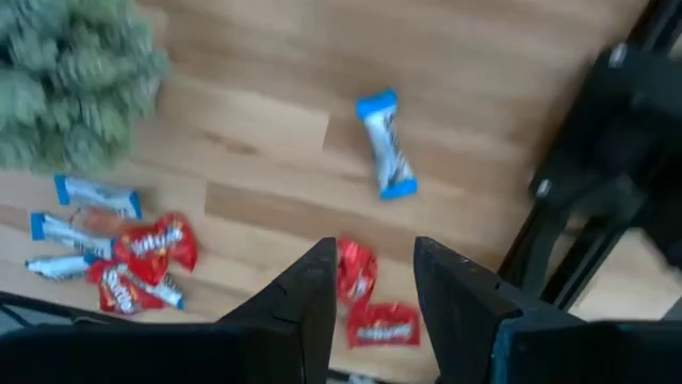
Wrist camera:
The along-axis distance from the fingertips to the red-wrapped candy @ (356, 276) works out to 0.197 m.
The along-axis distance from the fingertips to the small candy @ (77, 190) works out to 0.213 m.
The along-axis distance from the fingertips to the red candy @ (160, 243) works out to 0.211 m.
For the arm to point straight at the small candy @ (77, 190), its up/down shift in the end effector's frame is 0.058 m down.
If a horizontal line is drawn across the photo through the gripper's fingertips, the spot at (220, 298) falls below it.
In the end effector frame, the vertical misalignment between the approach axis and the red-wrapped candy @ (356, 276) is 0.143 m down.
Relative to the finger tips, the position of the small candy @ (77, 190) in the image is higher.
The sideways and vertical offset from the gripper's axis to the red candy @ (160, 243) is 0.201 m to the left and 0.115 m down.
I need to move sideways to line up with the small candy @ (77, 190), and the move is 0.272 m to the left.
